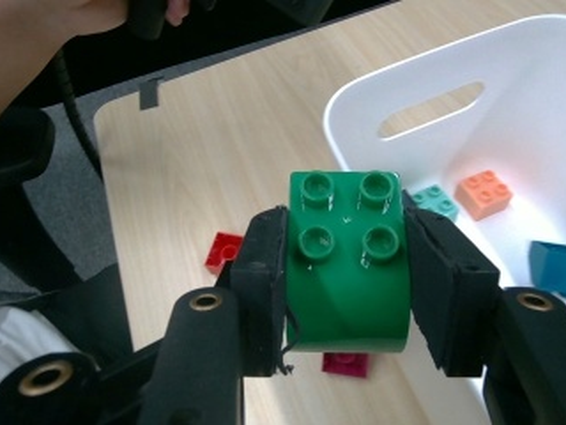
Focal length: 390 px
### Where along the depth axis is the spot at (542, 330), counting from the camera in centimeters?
5.6 cm

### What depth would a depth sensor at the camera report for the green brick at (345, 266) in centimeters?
9.3 cm

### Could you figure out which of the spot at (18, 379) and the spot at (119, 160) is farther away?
the spot at (119, 160)

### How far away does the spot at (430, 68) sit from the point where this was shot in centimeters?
22.3 cm

